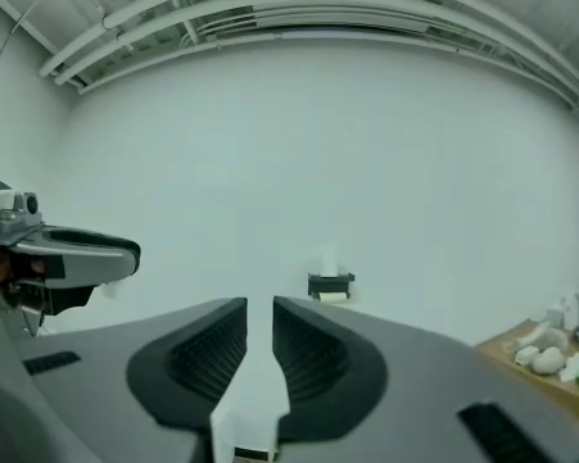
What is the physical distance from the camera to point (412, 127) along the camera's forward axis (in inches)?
33.84

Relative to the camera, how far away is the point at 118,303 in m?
0.801

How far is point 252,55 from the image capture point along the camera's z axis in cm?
90.0

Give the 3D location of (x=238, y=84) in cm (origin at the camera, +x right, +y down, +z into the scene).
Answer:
(-27.4, -83.9, 88.4)

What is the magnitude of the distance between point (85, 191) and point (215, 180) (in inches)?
39.27

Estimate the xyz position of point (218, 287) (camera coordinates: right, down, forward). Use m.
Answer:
(-0.301, 0.253, 0.806)

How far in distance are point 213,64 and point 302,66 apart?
57.6 cm

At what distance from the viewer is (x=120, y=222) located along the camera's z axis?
837 millimetres

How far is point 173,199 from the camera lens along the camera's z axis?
0.839 metres

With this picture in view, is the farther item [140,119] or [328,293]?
[140,119]

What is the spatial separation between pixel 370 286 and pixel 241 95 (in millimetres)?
1140

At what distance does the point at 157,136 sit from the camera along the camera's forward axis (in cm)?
86.9

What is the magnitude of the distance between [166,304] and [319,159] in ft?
3.264

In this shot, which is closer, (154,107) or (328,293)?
(328,293)

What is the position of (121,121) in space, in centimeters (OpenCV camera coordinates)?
(-113.6, -72.9, 88.5)

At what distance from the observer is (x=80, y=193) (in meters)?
0.851

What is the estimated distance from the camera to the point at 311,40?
2.967 feet

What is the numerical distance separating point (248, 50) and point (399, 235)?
1382 millimetres

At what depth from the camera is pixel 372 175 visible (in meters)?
0.839

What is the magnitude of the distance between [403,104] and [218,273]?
1.288 metres

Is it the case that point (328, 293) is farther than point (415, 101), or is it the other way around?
point (415, 101)
